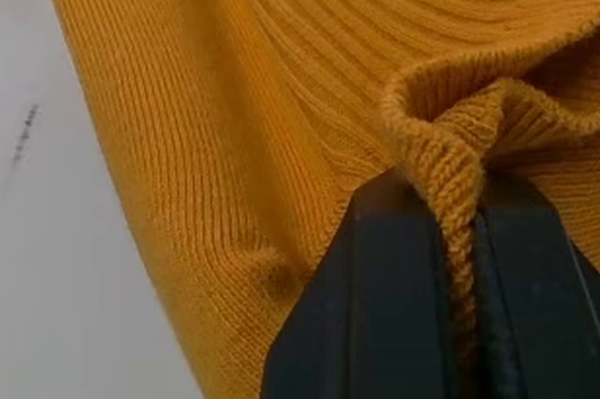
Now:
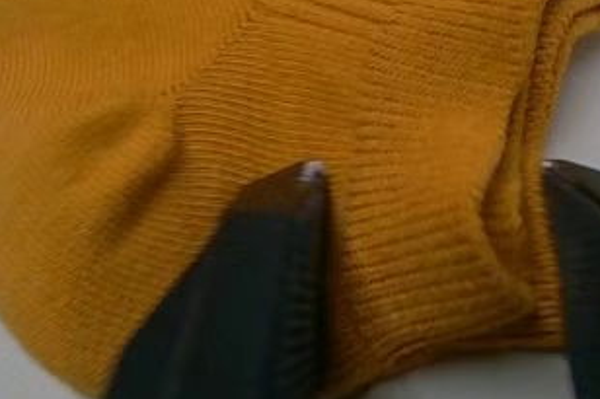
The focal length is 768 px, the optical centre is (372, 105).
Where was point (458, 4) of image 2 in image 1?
moved
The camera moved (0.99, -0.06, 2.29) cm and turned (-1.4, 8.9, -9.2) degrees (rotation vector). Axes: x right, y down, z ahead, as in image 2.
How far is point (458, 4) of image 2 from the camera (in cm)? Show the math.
Match in image 1: it moved, so can't triangulate
Depth by eye ≈ 10.5 cm
